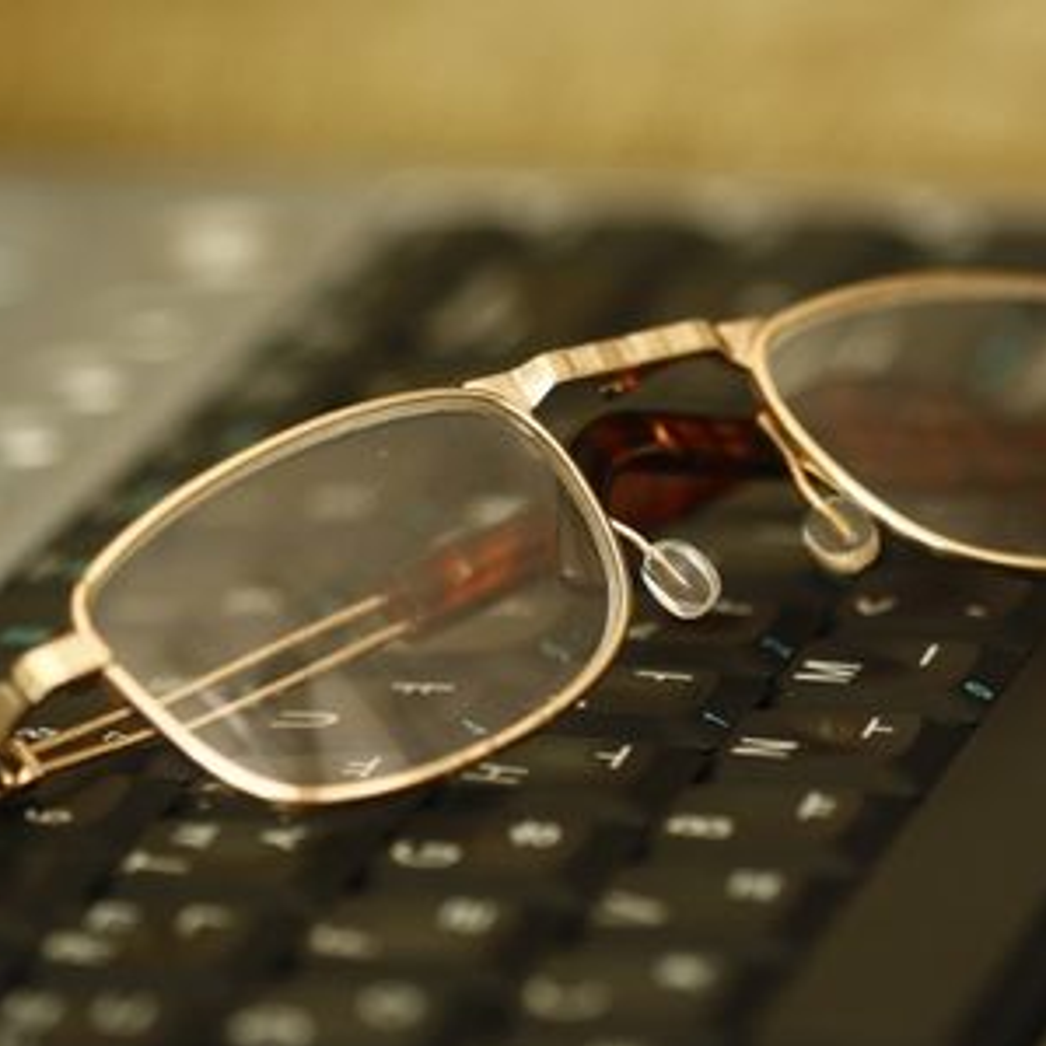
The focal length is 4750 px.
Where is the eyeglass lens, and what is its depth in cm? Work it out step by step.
Position in the image: (369, 592)
Edges: (117, 662), (599, 529)
Size in pixels = sqrt((599 - 117)^2 + (662 - 529)^2) = 500 px
Actual size: about 4.4 cm
Distance = focal length * actual size / size in pixels = 4750 * 4.4 / 500 = 41.8 cm
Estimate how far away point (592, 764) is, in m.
0.39
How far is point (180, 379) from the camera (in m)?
0.48
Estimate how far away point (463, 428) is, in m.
0.43
